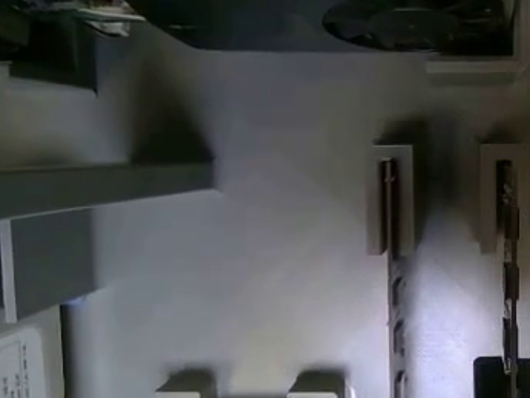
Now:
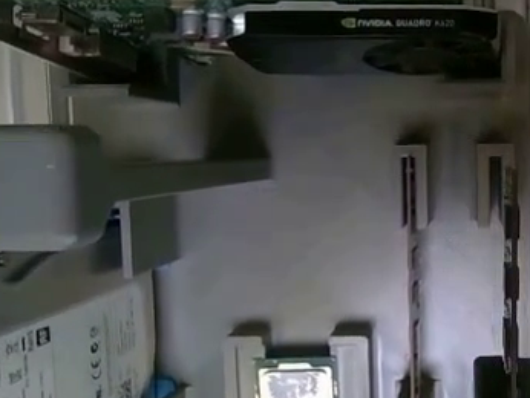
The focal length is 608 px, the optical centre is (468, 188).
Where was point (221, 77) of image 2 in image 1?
[148, 57]
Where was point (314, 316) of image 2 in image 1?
[270, 363]
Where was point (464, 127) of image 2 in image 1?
[463, 123]
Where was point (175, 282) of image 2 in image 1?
[91, 320]
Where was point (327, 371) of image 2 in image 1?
out of view
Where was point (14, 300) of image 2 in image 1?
out of view
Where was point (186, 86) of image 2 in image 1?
[104, 69]
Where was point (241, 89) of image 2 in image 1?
[175, 73]
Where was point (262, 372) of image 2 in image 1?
out of view
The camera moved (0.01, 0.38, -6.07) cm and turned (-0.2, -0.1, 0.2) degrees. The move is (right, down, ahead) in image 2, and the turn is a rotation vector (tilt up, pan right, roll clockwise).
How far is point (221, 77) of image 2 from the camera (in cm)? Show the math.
Same point in image 1: (148, 57)
Lens distortion: small
Without the rotation = (148, 57) rotated by (0.2, 0.1, -0.2) degrees = (149, 56)
Shift in x = 149 - 221 = -72 px
Pixels from centre = 149 - 468 = -319 px
Depth = (focal length × move right - pixels from centre × move ahead) / shift = (608 × 0.01 - (-319) × (-6.07)) / (-72) = (6.08 - 1936.33) / (-72) = -1930.25 / (-72) = 26.8 cm
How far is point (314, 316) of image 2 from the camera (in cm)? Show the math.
Same point in image 1: (270, 363)
Lens distortion: small
Without the rotation = (270, 363) rotated by (0.2, 0.1, -0.2) degrees = (272, 361)
Shift in y = 361 - 316 = 45 px
Pixels from centre = 361 - 188 = 173 px
Depth = (focal length × move down - pixels from centre × move ahead) / shift = (608 × 0.38 - 173 × (-6.07)) / 45 = (231.04 - (-1050.11)) / 45 = 1281.15 / 45 = 28.5 cm
